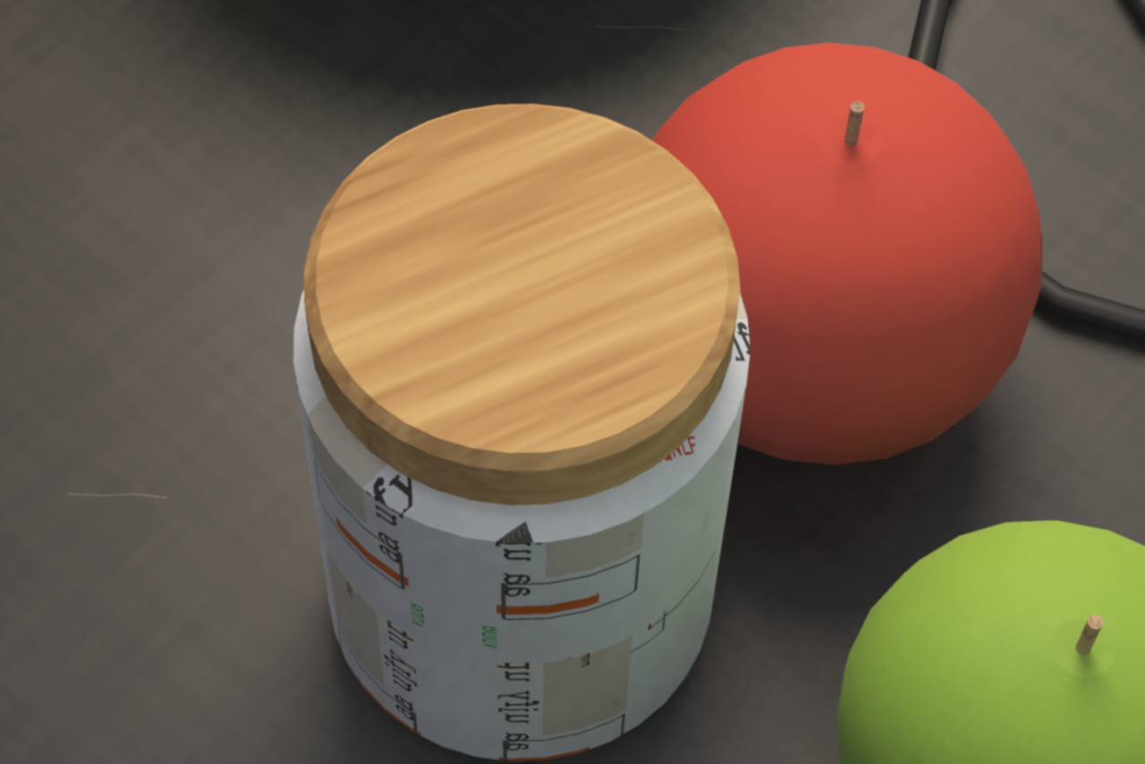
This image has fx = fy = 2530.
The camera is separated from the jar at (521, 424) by 38.0 centimetres.
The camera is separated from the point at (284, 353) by 52.0 centimetres.
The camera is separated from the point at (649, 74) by 55.8 centimetres.
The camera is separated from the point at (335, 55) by 55.9 centimetres.
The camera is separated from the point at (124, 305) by 52.5 centimetres.
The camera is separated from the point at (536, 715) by 45.1 centimetres.
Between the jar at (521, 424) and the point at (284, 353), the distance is 15.0 centimetres.
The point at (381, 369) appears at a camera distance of 38.4 centimetres.
